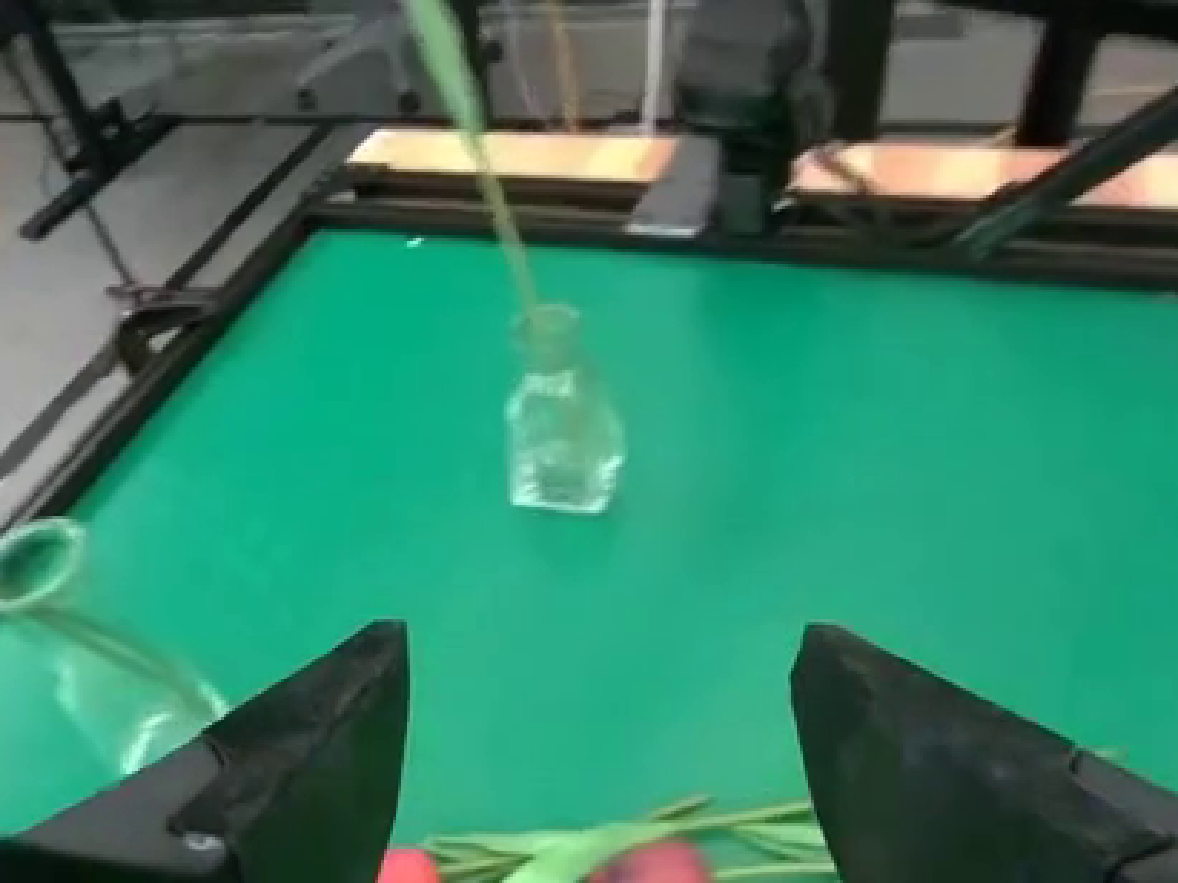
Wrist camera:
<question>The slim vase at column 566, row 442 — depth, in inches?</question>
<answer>~19.5 in</answer>
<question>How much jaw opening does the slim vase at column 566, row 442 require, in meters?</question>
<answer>~0.058 m</answer>
